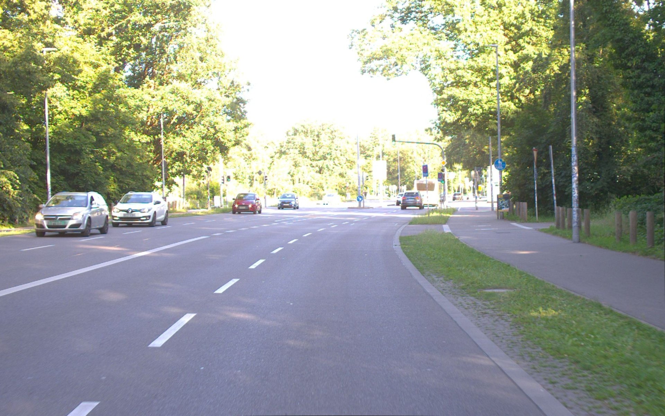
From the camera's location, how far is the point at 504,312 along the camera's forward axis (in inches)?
581

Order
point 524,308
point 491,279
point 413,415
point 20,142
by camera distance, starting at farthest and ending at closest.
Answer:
point 20,142, point 491,279, point 524,308, point 413,415

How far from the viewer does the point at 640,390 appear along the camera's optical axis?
8.95 metres

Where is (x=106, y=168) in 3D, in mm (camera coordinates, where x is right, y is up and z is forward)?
(-13980, 2177, 73978)

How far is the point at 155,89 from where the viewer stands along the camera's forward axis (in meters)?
78.9

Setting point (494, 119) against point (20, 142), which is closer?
point (20, 142)

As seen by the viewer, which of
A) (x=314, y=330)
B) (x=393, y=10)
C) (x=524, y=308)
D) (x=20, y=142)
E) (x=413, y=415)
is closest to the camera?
(x=413, y=415)

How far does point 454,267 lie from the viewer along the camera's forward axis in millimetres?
23102

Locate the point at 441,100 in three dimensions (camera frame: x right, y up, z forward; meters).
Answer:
(6.98, 6.43, 74.73)

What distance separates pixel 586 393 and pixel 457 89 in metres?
64.3

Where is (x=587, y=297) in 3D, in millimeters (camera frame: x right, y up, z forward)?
(3575, -1293, 16506)

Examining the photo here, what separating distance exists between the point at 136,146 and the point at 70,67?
19491 mm

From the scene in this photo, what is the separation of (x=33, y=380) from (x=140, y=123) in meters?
69.6

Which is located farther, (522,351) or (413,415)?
(522,351)

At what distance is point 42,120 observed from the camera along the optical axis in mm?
68509

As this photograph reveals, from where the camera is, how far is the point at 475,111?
73.4 meters

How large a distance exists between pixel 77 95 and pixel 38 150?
7.56 m

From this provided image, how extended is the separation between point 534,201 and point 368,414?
1806 inches

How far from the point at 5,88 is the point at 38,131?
8.21m

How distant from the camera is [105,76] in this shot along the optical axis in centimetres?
6846

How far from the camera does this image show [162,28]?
77.3 m

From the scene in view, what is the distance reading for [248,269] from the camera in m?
22.8
